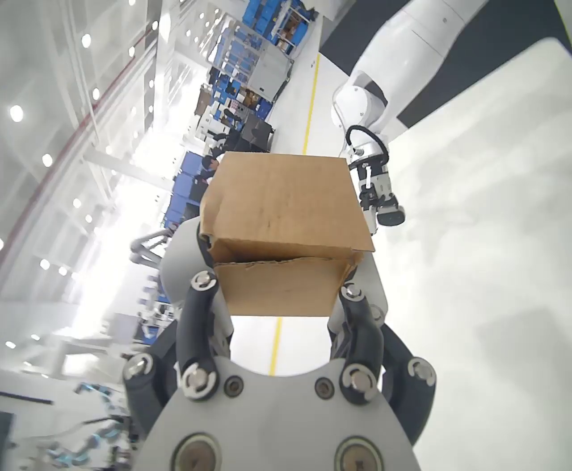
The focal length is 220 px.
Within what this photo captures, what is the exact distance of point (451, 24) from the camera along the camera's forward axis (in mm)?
260

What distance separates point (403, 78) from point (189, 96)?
8.881 metres

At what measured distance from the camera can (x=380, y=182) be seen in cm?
40.5

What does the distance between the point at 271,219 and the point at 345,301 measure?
4.9 centimetres

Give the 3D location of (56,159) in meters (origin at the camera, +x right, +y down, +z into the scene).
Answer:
(-5.825, -2.067, 5.147)

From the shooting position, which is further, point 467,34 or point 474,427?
point 467,34

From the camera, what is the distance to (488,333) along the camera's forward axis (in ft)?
1.105

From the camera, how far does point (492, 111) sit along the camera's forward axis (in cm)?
43.3

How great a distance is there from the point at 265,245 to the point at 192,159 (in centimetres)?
699.5

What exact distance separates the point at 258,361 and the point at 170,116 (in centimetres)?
821.5

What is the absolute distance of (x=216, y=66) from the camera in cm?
574.6

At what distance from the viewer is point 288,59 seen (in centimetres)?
544.5

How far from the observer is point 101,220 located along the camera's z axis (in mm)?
6810

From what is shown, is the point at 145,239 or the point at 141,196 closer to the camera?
the point at 145,239

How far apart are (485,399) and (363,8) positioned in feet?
4.144

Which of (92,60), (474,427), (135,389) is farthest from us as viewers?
(92,60)

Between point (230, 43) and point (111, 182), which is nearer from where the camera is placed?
point (230, 43)

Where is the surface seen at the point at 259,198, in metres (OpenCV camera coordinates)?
(-0.010, -0.021, 0.113)

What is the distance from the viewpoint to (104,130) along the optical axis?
602.6 centimetres

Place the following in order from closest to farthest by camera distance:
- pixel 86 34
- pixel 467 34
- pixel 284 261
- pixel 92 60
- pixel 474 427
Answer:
pixel 284 261 < pixel 474 427 < pixel 467 34 < pixel 86 34 < pixel 92 60

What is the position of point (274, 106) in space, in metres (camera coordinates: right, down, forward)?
(-0.130, -3.772, 6.016)

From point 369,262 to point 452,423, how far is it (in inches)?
18.02

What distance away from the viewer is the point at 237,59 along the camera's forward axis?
18.017 feet
